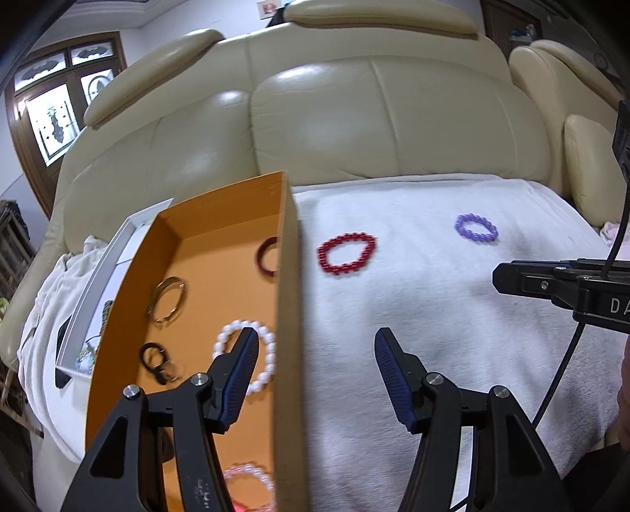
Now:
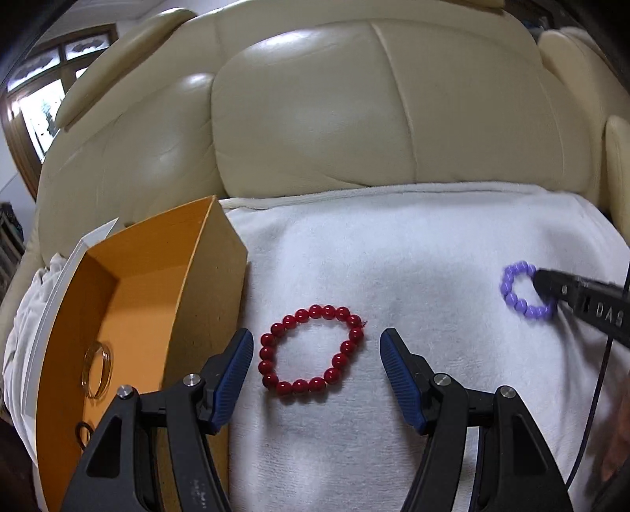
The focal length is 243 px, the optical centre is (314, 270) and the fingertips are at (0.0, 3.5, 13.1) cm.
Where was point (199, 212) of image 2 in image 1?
[270, 180]
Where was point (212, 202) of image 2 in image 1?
[284, 173]
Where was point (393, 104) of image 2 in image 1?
[384, 122]
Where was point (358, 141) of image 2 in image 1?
[362, 148]
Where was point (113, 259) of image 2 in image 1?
[183, 220]
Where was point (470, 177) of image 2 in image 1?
[439, 170]
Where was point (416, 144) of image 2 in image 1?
[400, 149]
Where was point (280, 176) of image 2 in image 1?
[309, 170]
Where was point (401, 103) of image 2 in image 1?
[390, 121]
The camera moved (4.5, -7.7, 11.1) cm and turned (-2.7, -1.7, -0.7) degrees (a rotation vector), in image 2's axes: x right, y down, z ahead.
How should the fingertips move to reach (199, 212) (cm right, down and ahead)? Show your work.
Same point in image 1: (270, 180)
Lens distortion: too large to triangulate
Depth ≈ 16.1 cm
Right of the camera ≈ -8.5 cm
Down from the camera ≈ -4.3 cm
Offset = (right, down, depth) - fingertips = (-8.5, -4.3, 16.1) - (0.0, 3.5, 13.1) = (-8.5, -7.8, 3.0) cm
Between the fingers? no
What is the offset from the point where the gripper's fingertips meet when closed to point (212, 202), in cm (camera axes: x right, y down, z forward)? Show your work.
Same point in image 1: (284, 173)
Lens distortion: too large to triangulate
Depth ≈ 14.8 cm
Right of the camera ≈ -6.8 cm
Down from the camera ≈ -4.6 cm
Offset = (right, down, depth) - fingertips = (-6.8, -4.6, 14.8) - (0.0, 3.5, 13.1) = (-6.8, -8.1, 1.7) cm
Between the fingers? no
